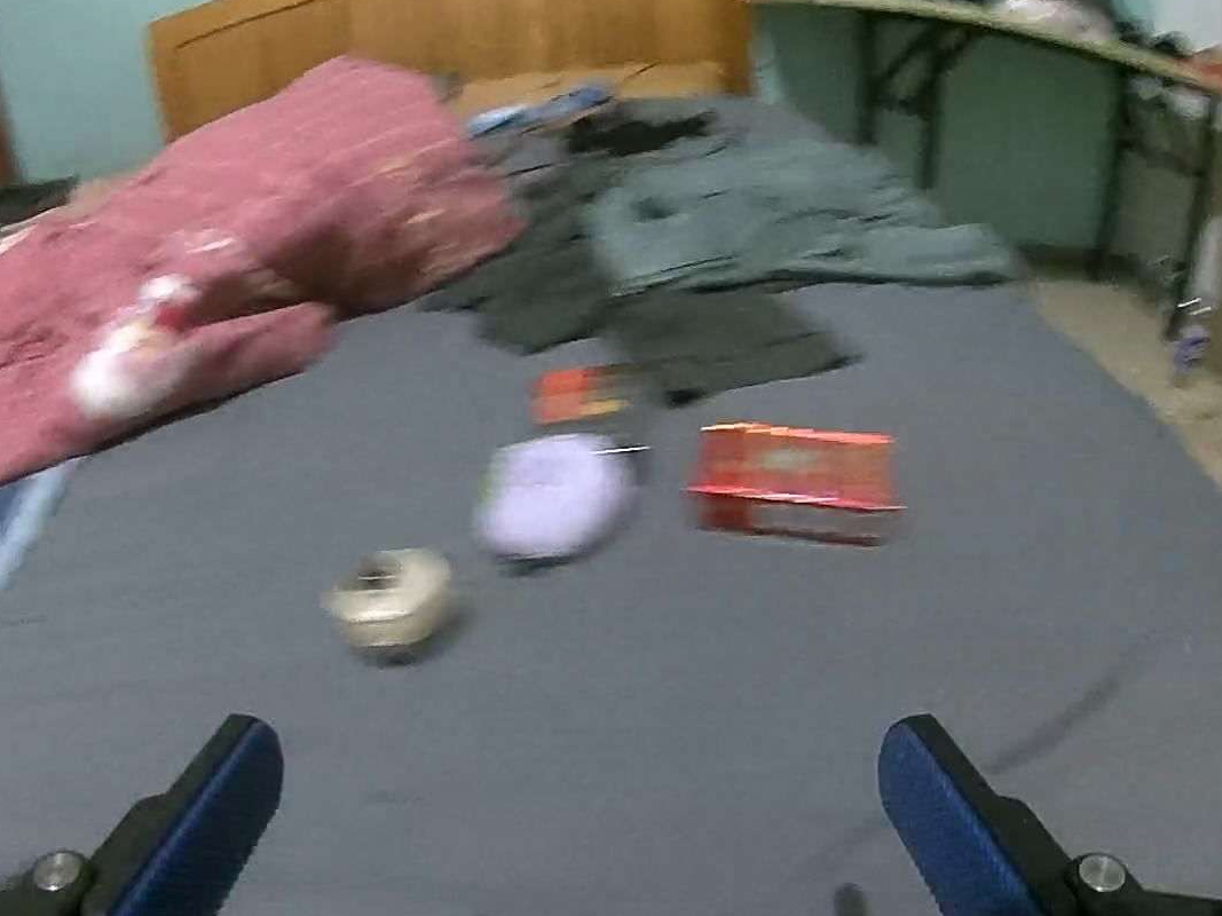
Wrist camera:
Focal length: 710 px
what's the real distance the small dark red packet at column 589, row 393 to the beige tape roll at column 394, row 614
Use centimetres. Estimated: 17.0 centimetres.
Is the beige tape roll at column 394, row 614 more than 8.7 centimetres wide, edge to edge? no
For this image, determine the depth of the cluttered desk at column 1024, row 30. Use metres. I'd estimate 0.812 metres.
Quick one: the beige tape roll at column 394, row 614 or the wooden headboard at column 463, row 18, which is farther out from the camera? The wooden headboard is more distant.
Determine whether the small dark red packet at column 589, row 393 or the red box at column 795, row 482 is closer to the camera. The red box sits closer.
